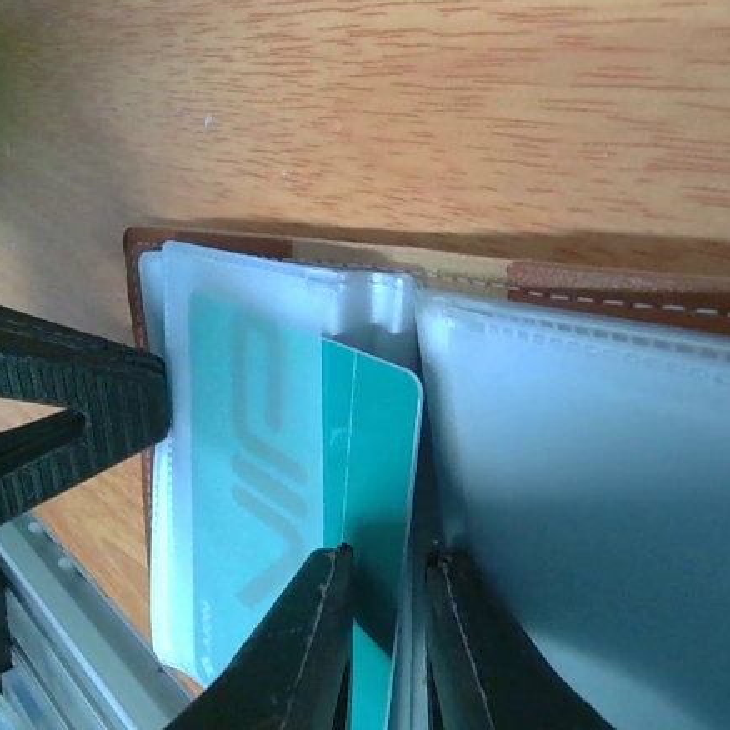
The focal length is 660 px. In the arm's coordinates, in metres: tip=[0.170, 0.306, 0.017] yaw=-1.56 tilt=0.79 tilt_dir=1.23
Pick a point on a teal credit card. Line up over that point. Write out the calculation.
Teal credit card: pixel (302, 419)
Where the gripper would land: (389, 584)
Error right in the picture ≈ -0.016 m
Error up in the picture ≈ 0.022 m
Picture right, in the arm's axes = (cos(yaw), sin(yaw)) = (cos(-1.56), sin(-1.56)) = (0.011, -1.000)
Picture up, in the arm's axes = (-sin(yaw), cos(yaw)) = (1.000, 0.011)
Move = error right × picture right + error up × picture up = -0.016 × (0.011, -1.000) + 0.022 × (1.000, 0.011) = (0.022, 0.016) m
Target = tip + move = (0.170, 0.306) + (0.022, 0.016) = (0.192, 0.322) m
Distance to move = √(0.022² + 0.016²) = 0.027 m
Already lined up (within 0.02 m)? 0.027 ≥ 0.02, so no
